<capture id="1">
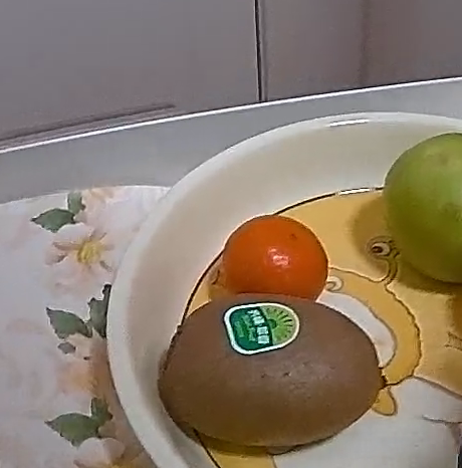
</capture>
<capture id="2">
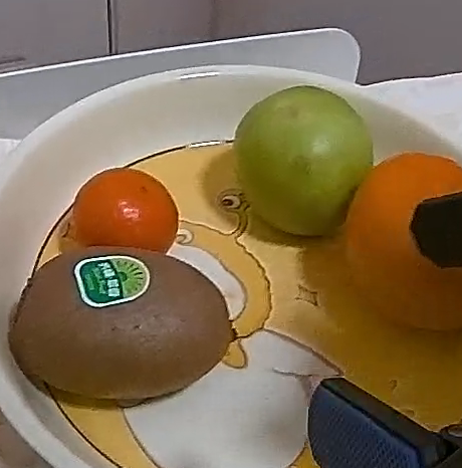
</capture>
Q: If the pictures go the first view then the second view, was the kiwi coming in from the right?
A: Yes.
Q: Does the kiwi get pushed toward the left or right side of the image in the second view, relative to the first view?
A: Left.
